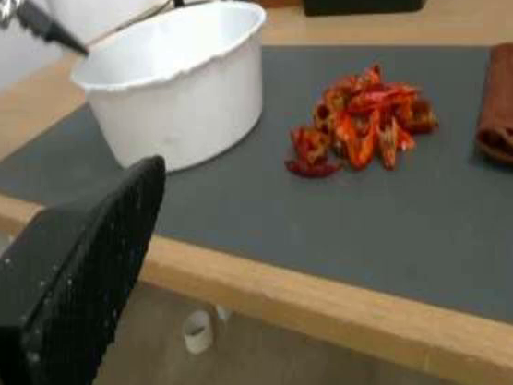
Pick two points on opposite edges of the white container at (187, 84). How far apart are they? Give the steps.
Actual span ≈ 18.9 cm
Opposite edges: (97, 121), (260, 56)
Span in the image = √((260 - 97)² + (121 - 56)²) = 175 px
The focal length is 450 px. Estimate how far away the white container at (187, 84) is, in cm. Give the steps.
Distance from the camera = focal length · actual span / span in the image = 450 · 18.9 / 175 = 48.6 cm
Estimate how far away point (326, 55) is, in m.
0.70
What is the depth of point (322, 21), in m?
0.84
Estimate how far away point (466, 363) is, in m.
0.27
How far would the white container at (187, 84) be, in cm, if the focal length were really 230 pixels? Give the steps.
Distance from the camera = focal length · actual span / span in the image = 230 · 18.9 / 175 = 24.8 cm
